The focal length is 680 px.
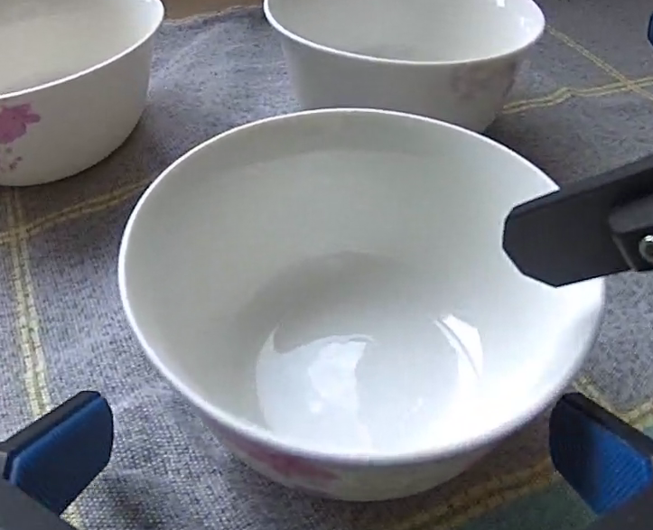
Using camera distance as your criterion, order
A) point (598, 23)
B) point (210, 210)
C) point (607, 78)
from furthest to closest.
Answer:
point (598, 23) → point (607, 78) → point (210, 210)

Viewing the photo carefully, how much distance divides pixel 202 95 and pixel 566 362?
21.1 centimetres

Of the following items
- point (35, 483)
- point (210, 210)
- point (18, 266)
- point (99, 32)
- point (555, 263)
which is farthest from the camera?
point (99, 32)

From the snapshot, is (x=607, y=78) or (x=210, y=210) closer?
(x=210, y=210)

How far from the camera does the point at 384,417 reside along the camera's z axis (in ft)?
0.560

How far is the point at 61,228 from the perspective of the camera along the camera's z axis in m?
0.231

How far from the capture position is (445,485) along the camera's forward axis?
161mm

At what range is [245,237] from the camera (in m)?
0.182

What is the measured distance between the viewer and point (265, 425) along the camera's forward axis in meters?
0.168

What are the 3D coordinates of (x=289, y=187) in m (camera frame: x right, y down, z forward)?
(-0.010, -0.022, 0.188)

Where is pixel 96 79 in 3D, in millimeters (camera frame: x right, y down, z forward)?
(-78, -62, 213)

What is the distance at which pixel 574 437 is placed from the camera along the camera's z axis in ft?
0.398

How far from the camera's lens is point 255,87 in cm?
30.2

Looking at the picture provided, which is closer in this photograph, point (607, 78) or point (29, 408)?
point (29, 408)

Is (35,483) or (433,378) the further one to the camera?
(433,378)

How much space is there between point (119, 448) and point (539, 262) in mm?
114

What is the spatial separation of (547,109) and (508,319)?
0.162 metres

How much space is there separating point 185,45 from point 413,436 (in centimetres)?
24.4

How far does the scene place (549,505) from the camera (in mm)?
156

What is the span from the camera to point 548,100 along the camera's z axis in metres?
0.304

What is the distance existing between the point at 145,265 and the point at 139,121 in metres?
0.143

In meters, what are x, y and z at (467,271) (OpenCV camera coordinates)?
(0.039, 0.002, 0.186)

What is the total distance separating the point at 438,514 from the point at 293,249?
8.4cm
